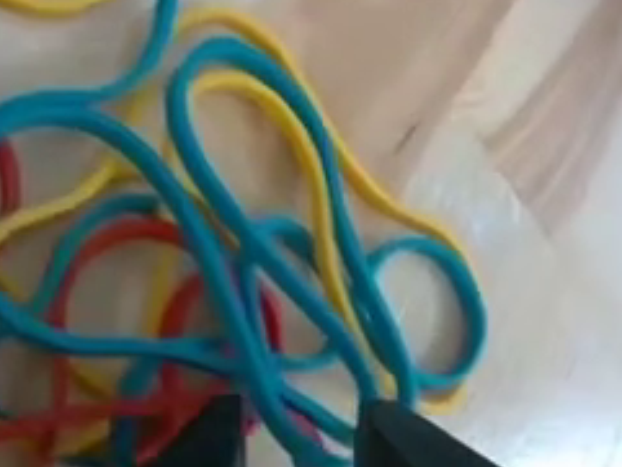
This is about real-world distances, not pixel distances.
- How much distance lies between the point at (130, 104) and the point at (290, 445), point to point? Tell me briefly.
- About 5.5 cm, straight-line.
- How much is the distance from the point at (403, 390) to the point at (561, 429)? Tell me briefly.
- They're about 5.4 cm apart.
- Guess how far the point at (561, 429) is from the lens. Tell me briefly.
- Approximately 18.0 cm.
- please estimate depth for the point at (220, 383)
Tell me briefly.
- Estimated at 11.9 cm.
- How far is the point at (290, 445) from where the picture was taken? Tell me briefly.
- 12.1 cm.
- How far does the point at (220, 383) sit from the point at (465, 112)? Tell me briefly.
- Close to 8.6 cm.
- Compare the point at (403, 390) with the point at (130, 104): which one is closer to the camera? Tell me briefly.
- It looks like the point at (130, 104) is nearer.
